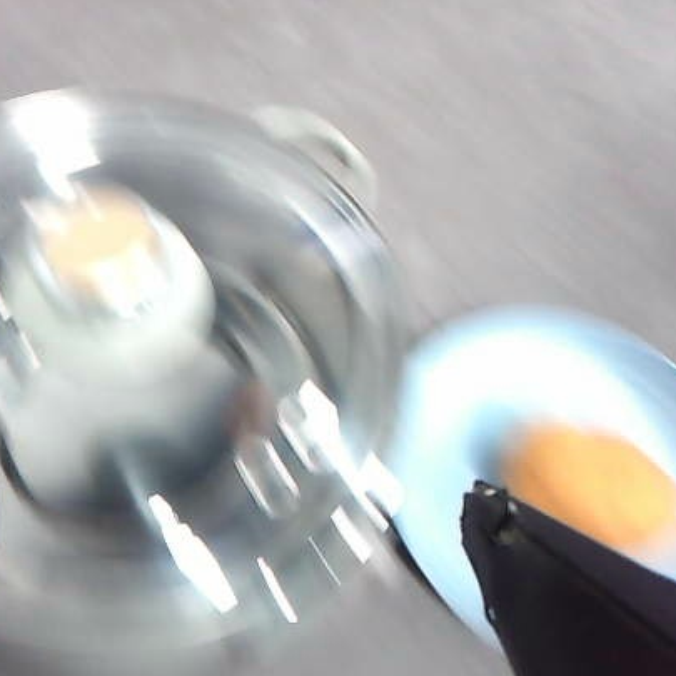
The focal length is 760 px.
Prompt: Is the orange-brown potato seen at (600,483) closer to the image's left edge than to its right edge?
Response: no

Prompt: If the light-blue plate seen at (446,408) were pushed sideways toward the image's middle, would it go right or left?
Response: left

